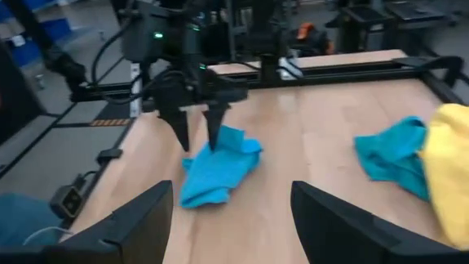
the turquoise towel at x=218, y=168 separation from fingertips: 370 millimeters.
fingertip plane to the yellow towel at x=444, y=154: 263 millimeters.
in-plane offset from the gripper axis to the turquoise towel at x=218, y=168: Right: 3 millimeters; down: 152 millimeters.
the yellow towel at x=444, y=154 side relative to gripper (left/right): Right.
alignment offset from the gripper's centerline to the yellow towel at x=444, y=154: Right: 336 millimeters; down: 93 millimeters.
